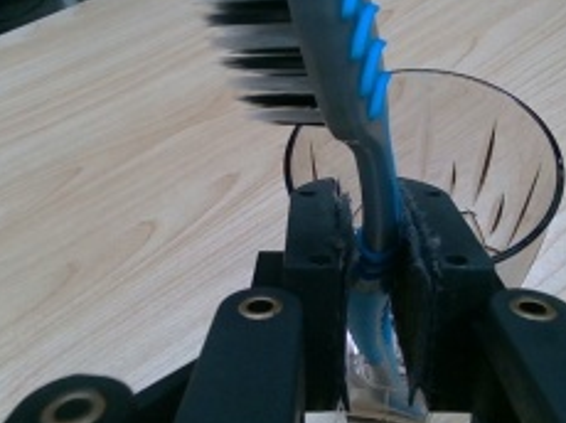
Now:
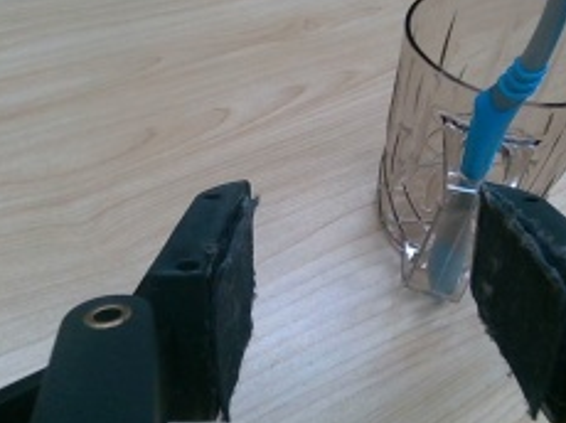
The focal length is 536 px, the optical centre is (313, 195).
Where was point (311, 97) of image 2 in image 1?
[245, 186]
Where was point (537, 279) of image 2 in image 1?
on the gripper
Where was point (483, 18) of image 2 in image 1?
[395, 108]
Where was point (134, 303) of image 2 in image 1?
on the gripper
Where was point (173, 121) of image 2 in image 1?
[95, 249]
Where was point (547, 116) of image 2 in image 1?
hidden
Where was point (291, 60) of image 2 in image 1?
[222, 142]
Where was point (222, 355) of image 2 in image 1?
on the gripper
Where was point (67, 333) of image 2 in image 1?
on the gripper
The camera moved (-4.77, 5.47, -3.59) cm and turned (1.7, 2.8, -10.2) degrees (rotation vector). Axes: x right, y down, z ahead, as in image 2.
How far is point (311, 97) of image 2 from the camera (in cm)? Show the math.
Match in image 1: (245, 186)
Lens distortion: small
Without the rotation = (245, 186) rotated by (-1.7, -2.8, 10.2) degrees = (220, 187)
Shift in x = 220 - 311 = -91 px
Pixels from centre = 220 - 313 = -93 px
Depth = (focal length * move right - pixels from centre * move ahead) / shift = (536 * (-4.77) - (-93) * (-3.59)) / (-91) = (-2556.72 - 333.87) / (-91) = -2890.59 / (-91) = 31.8 cm
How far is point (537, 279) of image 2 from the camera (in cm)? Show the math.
Match in image 1: it moves with the camera, so can't triangulate
Depth by eye: about 7.9 cm
